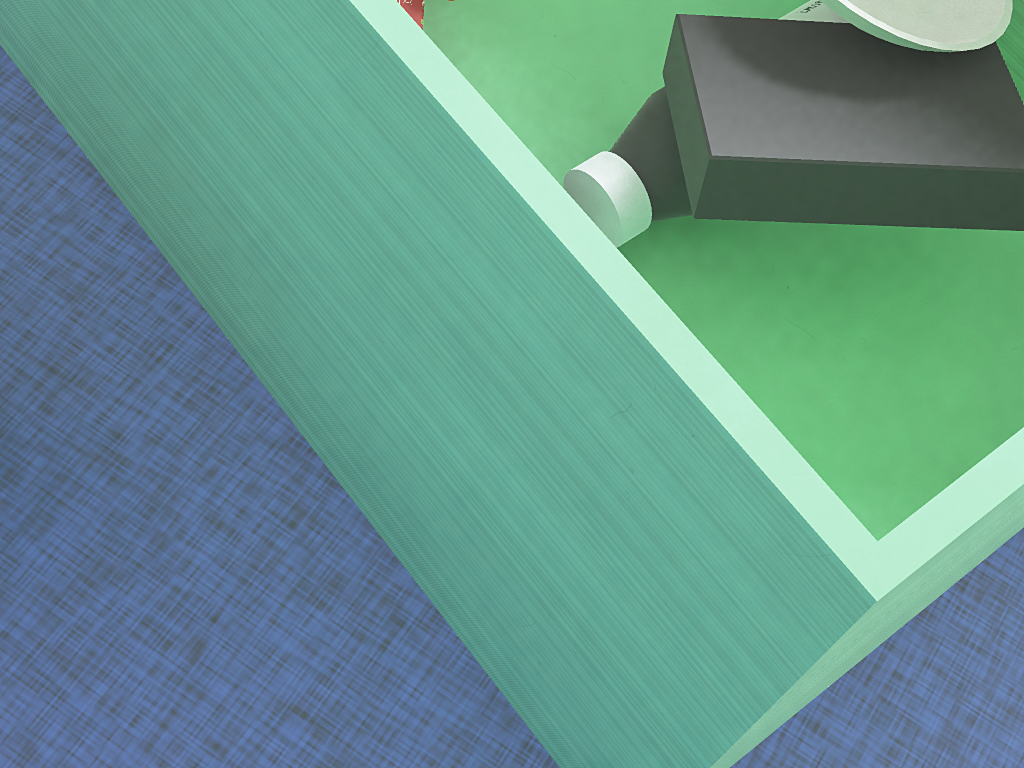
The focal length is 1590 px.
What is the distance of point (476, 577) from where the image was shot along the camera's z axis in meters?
0.438

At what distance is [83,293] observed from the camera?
0.520m

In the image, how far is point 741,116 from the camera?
479mm

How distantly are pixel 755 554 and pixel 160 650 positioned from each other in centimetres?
23.5

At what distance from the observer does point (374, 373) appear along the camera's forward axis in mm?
416

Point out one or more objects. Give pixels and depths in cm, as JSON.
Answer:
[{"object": "box", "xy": [842, 127], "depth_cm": 48.1}]

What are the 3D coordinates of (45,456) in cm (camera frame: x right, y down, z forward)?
(-14.4, 2.2, 49.2)

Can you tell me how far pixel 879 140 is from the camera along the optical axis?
47.9 centimetres

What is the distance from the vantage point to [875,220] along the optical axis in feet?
1.602

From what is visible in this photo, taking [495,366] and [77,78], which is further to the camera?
[77,78]

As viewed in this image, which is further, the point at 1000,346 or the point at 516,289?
the point at 1000,346

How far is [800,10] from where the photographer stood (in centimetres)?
55.8

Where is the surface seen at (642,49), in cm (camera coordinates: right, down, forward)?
(4.9, -12.4, 59.2)

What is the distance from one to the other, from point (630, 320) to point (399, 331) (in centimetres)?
11.1

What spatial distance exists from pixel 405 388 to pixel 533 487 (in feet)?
0.174

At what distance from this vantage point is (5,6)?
52.6 cm

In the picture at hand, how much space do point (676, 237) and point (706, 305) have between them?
2.8 centimetres

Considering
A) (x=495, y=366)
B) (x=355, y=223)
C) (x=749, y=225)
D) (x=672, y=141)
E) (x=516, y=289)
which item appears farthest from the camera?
(x=749, y=225)
